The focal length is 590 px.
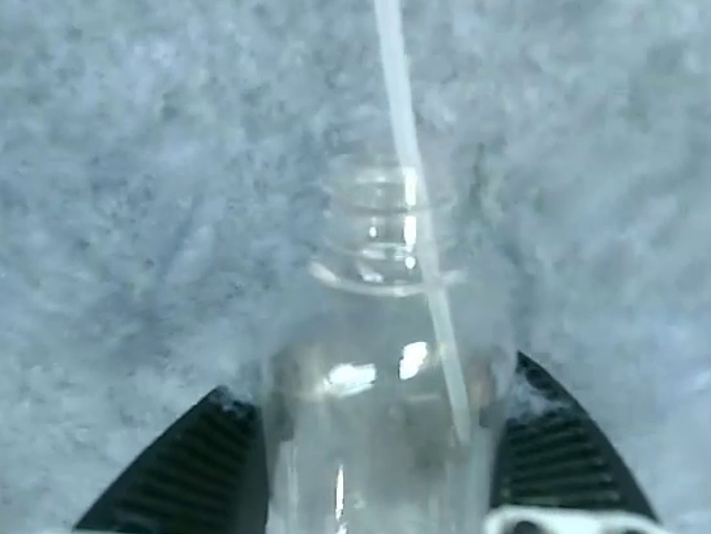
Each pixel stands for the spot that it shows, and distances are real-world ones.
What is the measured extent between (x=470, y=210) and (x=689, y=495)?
0.10 meters

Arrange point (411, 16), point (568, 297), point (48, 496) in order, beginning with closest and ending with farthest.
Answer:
point (411, 16)
point (568, 297)
point (48, 496)

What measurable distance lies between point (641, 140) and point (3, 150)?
0.353 ft

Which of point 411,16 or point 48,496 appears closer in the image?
point 411,16

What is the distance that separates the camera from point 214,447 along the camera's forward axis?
0.10 meters

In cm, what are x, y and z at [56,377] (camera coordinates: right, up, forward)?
(-6.9, -2.6, 13.5)

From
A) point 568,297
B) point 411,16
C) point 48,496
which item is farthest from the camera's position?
point 48,496

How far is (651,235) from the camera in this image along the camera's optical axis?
106mm

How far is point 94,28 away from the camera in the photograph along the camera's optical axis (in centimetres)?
9.0

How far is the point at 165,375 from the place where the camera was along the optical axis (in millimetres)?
132

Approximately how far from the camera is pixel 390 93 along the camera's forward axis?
0.307 feet

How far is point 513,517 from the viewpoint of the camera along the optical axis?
0.08 metres

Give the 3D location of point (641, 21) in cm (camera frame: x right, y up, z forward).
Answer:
(4.1, 3.5, 8.6)

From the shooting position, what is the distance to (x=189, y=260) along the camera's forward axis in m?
0.11

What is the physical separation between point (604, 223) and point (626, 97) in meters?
0.02

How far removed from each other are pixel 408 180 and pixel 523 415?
4.6 cm

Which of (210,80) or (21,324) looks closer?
(210,80)

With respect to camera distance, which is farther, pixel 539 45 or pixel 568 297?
pixel 568 297

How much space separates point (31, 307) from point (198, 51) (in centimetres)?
6.8

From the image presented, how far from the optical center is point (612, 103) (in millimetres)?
93

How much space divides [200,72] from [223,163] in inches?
0.61

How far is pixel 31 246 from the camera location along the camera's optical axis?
11.4cm

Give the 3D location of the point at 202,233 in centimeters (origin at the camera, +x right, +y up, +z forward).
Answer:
(-2.9, 0.6, 11.0)
